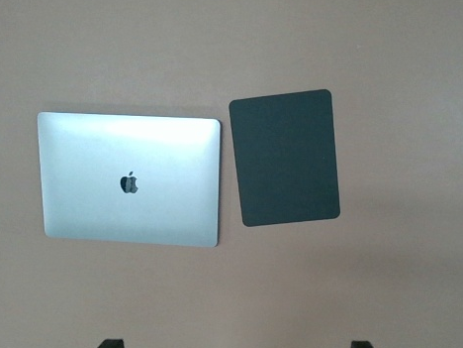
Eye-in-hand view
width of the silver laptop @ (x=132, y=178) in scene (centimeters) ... 21
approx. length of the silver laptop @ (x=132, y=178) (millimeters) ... 305
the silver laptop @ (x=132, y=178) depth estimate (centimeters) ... 64
